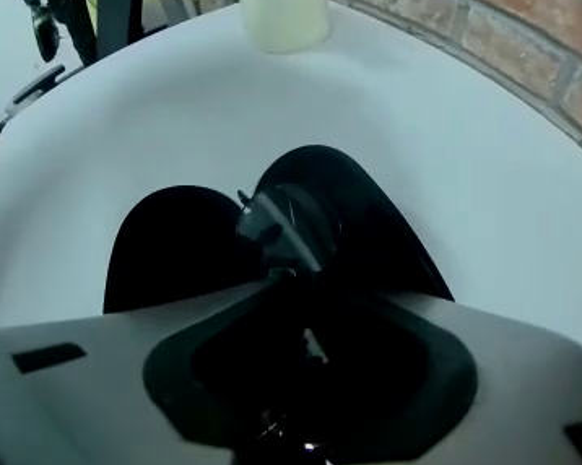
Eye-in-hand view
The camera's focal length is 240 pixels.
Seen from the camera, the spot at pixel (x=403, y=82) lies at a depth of 191 millimetres.
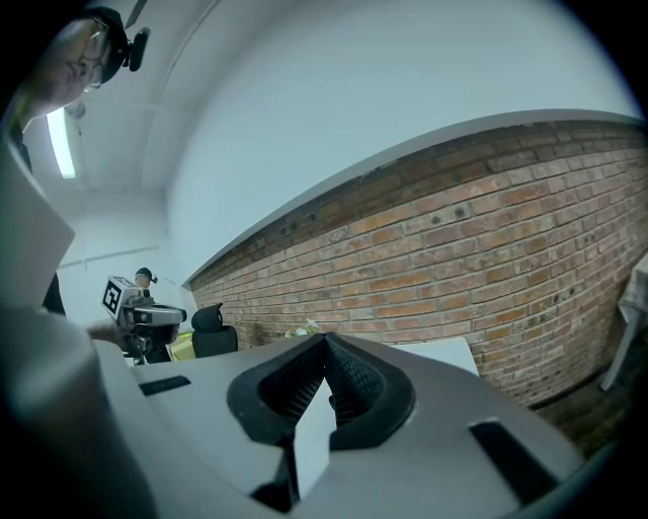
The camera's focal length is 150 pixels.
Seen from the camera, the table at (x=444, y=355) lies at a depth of 400 millimetres.
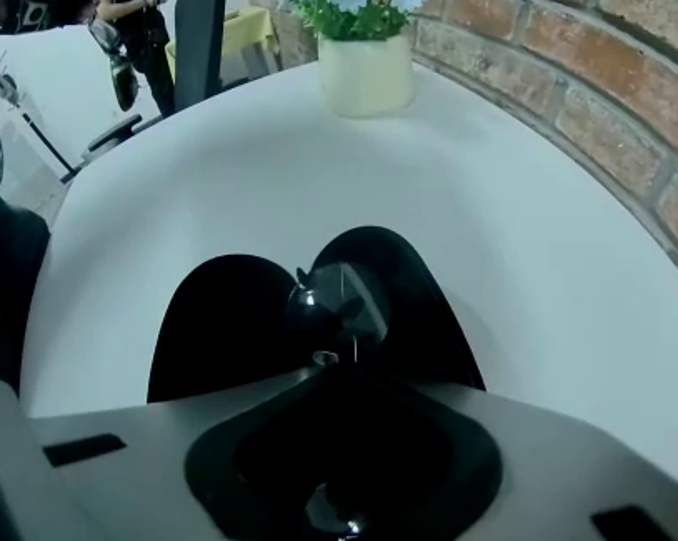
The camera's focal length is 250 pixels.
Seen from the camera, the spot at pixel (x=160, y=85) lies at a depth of 1056 millimetres.
